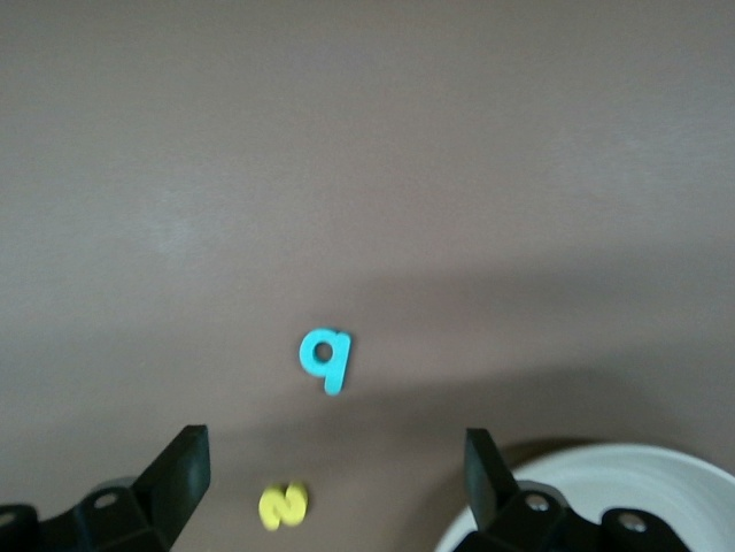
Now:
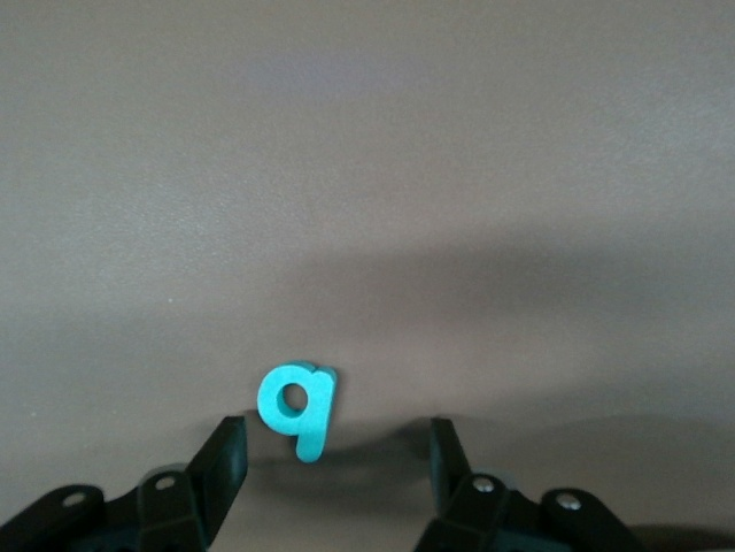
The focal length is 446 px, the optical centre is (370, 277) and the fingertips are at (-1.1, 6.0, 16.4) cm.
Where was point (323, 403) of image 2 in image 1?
[342, 356]
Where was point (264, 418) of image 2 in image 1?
[303, 364]
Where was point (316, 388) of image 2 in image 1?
[338, 345]
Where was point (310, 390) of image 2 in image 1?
[334, 346]
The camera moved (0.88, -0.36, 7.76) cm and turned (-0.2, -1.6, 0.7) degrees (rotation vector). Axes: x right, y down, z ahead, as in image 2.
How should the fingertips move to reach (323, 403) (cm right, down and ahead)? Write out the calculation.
Same point in image 1: (342, 356)
Lens distortion: small
Corrected for the turn = (342, 356) rotated by (0.2, 1.6, -0.7) degrees = (355, 355)
Shift in y = 355 - 403 = -48 px
Pixels from centre = 355 - 277 = 78 px
Depth = (focal length · move down - pixels from centre · move ahead) / shift = (446 · (-0.36) - 78 · 7.76) / (-48) = (-160.56 - 605.28) / (-48) = -765.84 / (-48) = 16.0 cm
Right of the camera = (x - centre x) · depth / focal length = (323 - 370) · 16.0 / 446 = -1.7 cm
Down from the camera = (y - centre y) · depth / focal length = (403 - 277) · 16.0 / 446 = 4.5 cm
Offset = (right, down, depth) - fingertips = (-1.7, 4.5, 16.0) - (-1.1, 6.0, 16.4) = (-0.6, -1.5, -0.4) cm
Would closing now pinch that exact spot? maybe
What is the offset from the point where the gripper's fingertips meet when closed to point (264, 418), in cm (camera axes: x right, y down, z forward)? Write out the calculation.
Same point in image 1: (303, 364)
Lens distortion: small
Corrected for the turn = (303, 364) rotated by (0.2, 1.6, -0.7) degrees = (317, 363)
Shift in y = 363 - 418 = -55 px
Pixels from centre = 363 - 277 = 86 px
Depth = (focal length · move down - pixels from centre · move ahead) / shift = (446 · (-0.36) - 86 · 7.76) / (-55) = (-160.56 - 667.36) / (-55) = -827.92 / (-55) = 15.1 cm
Right of the camera = (x - centre x) · depth / focal length = (264 - 370) · 15.1 / 446 = -3.6 cm
Down from the camera = (y - centre y) · depth / focal length = (418 - 277) · 15.1 / 446 = 4.8 cm
Offset = (right, down, depth) - fingertips = (-3.6, 4.8, 15.1) - (-1.1, 6.0, 16.4) = (-2.5, -1.2, -1.3) cm
Would closing now pinch that exact spot? maybe
